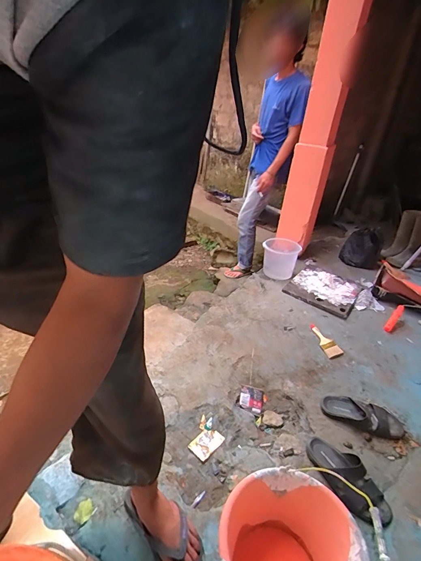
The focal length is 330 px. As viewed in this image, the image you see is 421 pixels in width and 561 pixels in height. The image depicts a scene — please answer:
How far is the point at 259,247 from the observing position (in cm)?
256.0

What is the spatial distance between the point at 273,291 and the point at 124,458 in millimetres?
1188

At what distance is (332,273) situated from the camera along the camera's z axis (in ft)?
5.94

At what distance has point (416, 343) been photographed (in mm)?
1381

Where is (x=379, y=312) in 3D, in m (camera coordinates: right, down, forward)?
(0.819, 0.154, 1.572)

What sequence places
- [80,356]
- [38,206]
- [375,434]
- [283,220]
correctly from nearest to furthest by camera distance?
1. [80,356]
2. [38,206]
3. [375,434]
4. [283,220]

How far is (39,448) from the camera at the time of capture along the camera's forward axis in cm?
28.6

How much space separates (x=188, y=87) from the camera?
0.17m

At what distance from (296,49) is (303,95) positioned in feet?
2.04

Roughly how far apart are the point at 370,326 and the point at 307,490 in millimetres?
951

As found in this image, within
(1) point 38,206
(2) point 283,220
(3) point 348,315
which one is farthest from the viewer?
(2) point 283,220

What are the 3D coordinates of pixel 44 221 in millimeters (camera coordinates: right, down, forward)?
(-206, -73, 404)

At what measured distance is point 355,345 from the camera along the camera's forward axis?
54.36 inches

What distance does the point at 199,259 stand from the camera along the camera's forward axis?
9.089ft

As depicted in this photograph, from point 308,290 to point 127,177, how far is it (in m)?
1.62

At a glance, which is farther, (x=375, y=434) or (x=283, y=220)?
(x=283, y=220)

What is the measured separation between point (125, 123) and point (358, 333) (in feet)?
4.89

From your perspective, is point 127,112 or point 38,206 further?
point 38,206

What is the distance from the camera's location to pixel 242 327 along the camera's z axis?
1.49m

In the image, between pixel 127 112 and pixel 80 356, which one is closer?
pixel 127 112

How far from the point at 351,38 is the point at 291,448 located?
1.84m

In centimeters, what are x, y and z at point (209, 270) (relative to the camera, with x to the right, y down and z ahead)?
(-1.1, -7.6, 260.2)

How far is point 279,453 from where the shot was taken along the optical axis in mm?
1000
